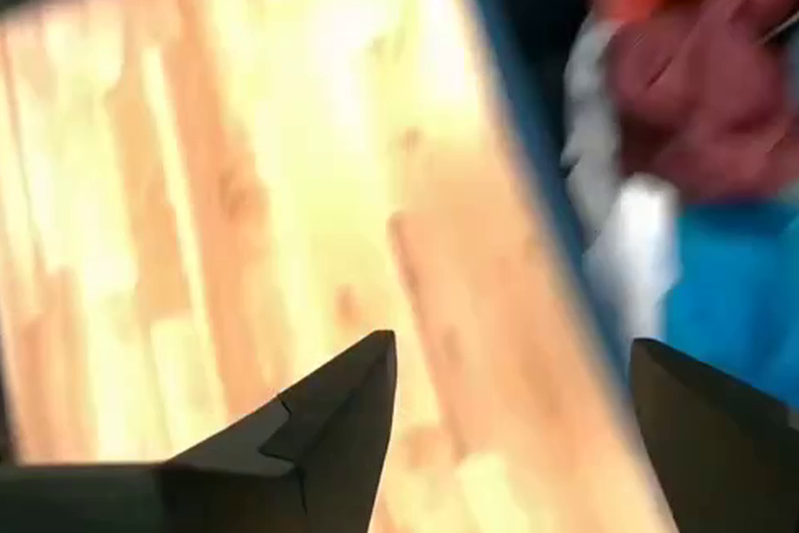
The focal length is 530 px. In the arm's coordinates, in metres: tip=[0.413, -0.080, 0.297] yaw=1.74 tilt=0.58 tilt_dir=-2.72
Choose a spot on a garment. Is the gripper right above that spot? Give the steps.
Garment: pixel (781, 313)
Where the gripper would land: (543, 369)
Offset right in the picture: about 0.095 m
Offset up in the picture: about 0.019 m
Picture right, in the arm's axes = (cos(yaw), sin(yaw)) = (cos(1.74), sin(1.74)) = (-0.168, 0.986)
Picture up, in the arm's axes = (-sin(yaw), cos(yaw)) = (-0.986, -0.168)
Move = offset right * picture right + offset up * picture up = 0.095 * (-0.168, 0.986) + 0.019 * (-0.986, -0.168) = (-0.035, 0.090) m
New position = tip + move = (0.413, -0.080) + (-0.035, 0.090) = (0.378, 0.010) m
Length of the move = sqrt((-0.035)^2 + 0.090^2) = 0.097 m
Lined up (within 0.02 m)? 0.097 >= 0.02, so no
